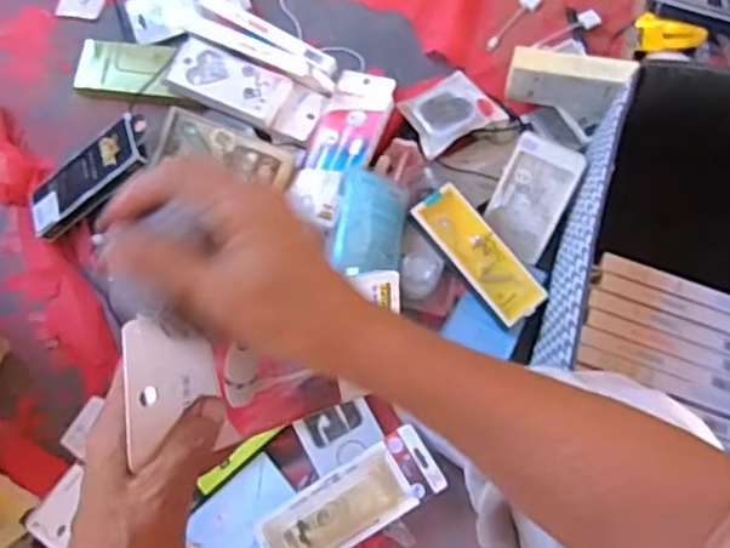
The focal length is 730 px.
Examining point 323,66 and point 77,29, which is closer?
point 323,66

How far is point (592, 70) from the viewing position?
881mm

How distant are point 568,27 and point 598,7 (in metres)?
0.061

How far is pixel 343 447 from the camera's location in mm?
807

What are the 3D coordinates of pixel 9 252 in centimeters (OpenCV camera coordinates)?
(-43.8, -2.6, 89.4)

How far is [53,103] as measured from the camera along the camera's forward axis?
38.29 inches

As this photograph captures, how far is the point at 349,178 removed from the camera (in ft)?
2.801

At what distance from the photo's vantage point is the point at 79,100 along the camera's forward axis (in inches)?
38.25

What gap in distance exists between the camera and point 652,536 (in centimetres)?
31.5

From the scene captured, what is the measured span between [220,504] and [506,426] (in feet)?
1.844

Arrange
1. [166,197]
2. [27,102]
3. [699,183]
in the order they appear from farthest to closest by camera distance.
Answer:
[27,102] → [699,183] → [166,197]

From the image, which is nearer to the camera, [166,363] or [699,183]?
[166,363]

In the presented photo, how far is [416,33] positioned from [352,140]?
0.762ft

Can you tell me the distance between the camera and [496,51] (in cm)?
101.2

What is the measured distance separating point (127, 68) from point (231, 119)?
0.585 ft

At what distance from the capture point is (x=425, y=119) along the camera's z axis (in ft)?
2.995

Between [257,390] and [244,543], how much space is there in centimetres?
47.0

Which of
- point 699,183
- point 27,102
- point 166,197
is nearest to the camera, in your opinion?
point 166,197

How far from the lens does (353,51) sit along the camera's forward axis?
3.292ft

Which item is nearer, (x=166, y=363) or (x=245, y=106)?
(x=166, y=363)

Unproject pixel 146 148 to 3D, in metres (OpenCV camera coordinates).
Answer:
(-0.255, -0.146, 0.846)

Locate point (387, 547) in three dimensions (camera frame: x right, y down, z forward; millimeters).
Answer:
(24, 298, 792)

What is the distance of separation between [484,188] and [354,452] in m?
0.348
